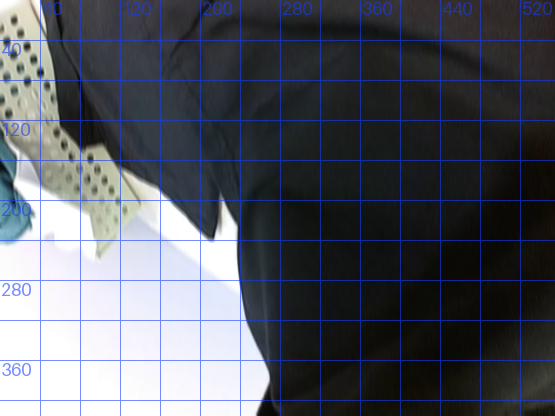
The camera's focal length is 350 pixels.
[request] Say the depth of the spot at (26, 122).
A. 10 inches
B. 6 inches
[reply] A. 10 inches
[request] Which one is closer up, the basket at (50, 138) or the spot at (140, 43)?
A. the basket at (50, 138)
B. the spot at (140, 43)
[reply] B. the spot at (140, 43)
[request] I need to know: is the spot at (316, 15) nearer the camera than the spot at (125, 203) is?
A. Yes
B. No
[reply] A. Yes
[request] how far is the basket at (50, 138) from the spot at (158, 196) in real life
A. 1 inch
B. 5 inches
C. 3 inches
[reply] B. 5 inches
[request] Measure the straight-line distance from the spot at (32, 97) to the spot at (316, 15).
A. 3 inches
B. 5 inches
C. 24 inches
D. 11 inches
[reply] D. 11 inches
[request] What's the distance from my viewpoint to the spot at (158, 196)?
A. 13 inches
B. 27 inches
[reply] A. 13 inches
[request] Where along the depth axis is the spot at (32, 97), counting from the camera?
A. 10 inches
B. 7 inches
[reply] A. 10 inches
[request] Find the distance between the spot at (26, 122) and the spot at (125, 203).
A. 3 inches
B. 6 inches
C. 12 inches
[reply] B. 6 inches
